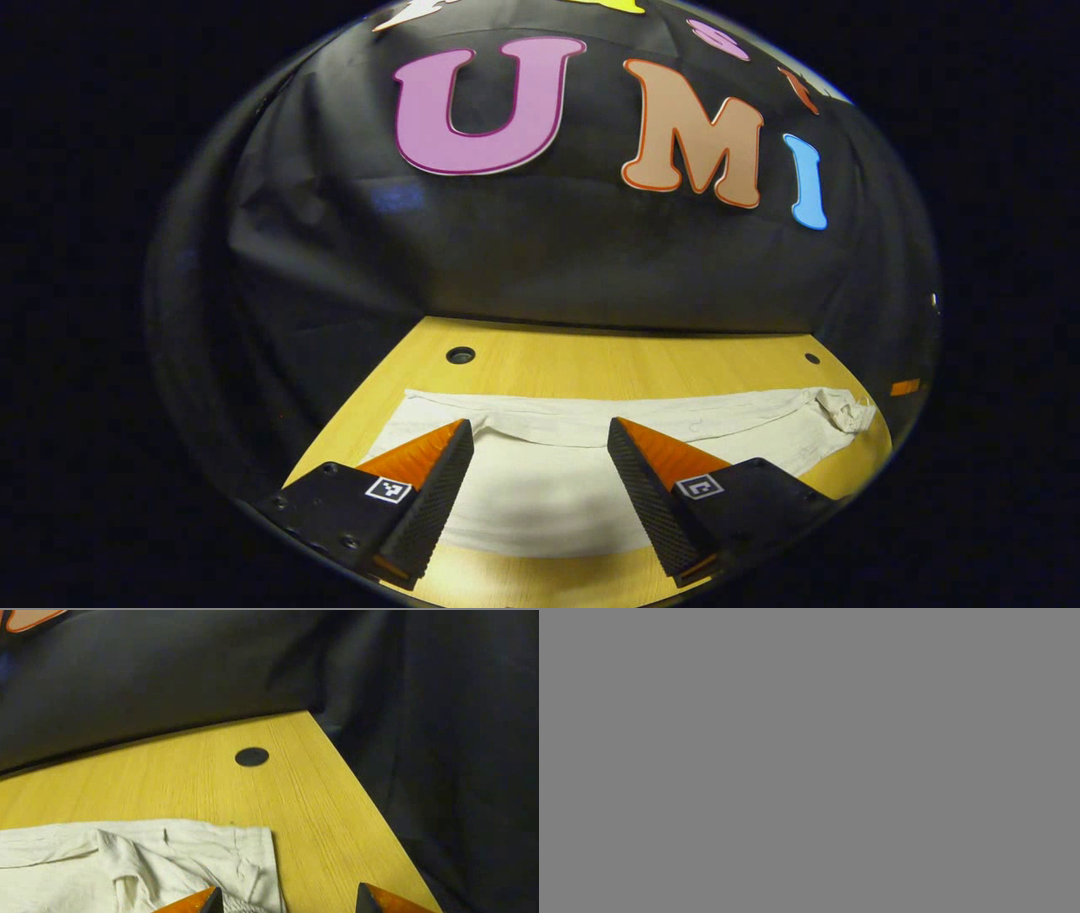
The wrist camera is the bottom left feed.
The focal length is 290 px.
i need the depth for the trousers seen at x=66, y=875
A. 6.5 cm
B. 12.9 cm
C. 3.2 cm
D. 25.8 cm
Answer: D
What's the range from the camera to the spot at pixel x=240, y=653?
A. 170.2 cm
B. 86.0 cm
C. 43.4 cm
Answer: C
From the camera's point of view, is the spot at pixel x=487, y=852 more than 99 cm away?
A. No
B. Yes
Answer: A
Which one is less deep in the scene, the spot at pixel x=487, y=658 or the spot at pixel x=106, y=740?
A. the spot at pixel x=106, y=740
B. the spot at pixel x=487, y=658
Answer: B
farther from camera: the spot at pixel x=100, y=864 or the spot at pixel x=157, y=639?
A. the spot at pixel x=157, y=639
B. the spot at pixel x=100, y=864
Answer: A
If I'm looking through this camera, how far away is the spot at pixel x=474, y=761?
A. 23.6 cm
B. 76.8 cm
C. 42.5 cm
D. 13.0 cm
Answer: C
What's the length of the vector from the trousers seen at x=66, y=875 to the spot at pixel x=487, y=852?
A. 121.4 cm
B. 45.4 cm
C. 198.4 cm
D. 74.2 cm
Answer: D
